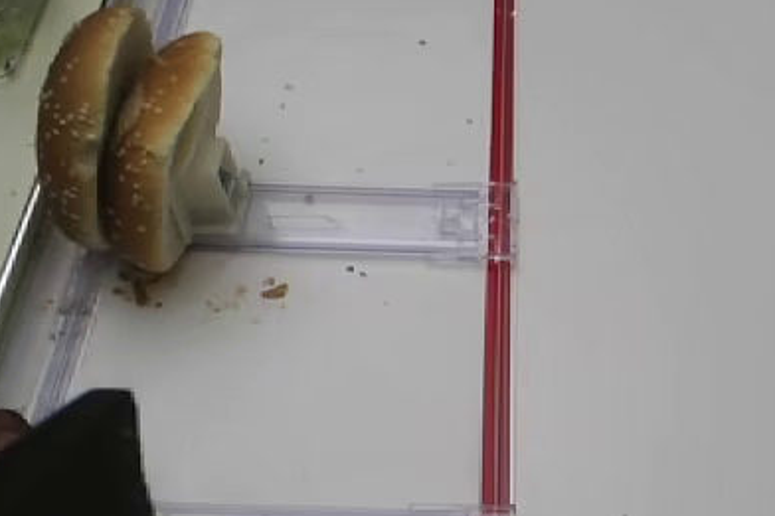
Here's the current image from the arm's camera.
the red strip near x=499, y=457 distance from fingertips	9 in
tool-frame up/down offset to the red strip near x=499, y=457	down by 5 in
